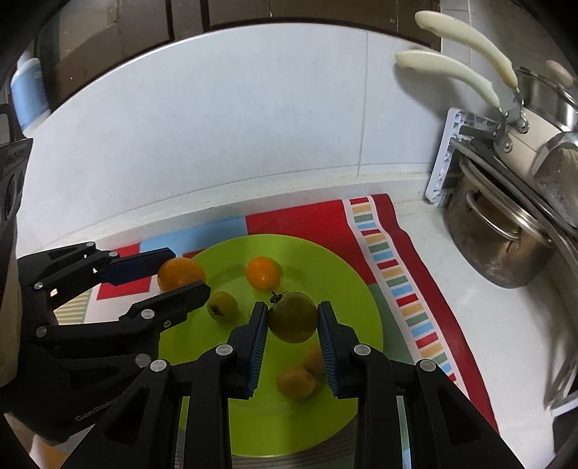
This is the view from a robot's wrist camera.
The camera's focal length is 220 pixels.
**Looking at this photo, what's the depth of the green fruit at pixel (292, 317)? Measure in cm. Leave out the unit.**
10.8

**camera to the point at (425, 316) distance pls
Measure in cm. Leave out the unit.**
19.2

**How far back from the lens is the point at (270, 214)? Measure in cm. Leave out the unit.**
27.8

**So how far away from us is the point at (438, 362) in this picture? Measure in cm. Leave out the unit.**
15.7

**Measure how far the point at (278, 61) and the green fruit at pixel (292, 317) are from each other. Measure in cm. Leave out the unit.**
22.8

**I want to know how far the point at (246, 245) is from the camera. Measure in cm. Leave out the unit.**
24.5

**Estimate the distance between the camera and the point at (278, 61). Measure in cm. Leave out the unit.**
16.4

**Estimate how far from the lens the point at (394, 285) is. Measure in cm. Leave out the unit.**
22.0

